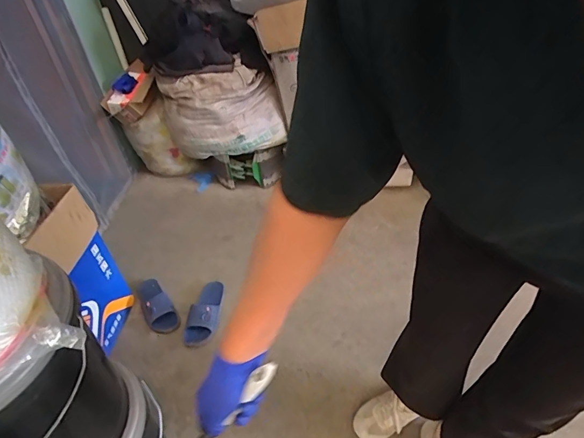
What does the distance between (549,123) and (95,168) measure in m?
1.769

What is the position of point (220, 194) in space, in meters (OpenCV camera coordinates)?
(-0.336, -0.114, 1.852)

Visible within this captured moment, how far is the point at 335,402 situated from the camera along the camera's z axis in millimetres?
1162

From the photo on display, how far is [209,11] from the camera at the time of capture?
1.455 m

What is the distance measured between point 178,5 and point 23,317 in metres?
1.298

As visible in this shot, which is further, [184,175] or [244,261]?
[184,175]

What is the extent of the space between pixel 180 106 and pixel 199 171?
1.324 ft

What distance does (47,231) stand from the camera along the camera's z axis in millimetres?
972

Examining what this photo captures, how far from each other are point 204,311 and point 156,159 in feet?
2.724

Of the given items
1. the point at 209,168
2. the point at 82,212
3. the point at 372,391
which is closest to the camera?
the point at 82,212

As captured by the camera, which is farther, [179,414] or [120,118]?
[120,118]

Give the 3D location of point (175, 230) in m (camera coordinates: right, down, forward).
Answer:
(-0.513, 0.051, 1.736)

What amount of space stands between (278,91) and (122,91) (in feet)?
2.122

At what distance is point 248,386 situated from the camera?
0.488 meters

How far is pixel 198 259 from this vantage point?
5.246ft

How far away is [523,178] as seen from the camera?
0.236m

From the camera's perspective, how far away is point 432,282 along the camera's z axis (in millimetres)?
647

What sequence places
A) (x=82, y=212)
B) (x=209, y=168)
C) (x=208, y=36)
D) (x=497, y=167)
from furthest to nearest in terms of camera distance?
(x=209, y=168) → (x=208, y=36) → (x=82, y=212) → (x=497, y=167)

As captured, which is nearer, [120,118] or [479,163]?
[479,163]

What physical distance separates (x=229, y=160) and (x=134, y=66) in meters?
0.554

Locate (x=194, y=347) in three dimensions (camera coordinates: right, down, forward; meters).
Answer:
(-0.309, 0.408, 1.252)

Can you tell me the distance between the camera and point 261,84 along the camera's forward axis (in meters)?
1.609

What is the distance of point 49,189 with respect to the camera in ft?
3.549
